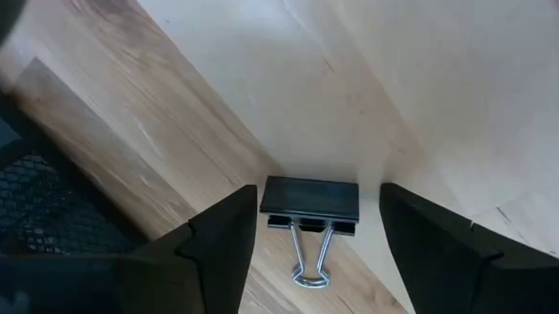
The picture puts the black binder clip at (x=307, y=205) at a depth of 95 millimetres.
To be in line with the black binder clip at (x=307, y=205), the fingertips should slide 6 millimetres to the left.
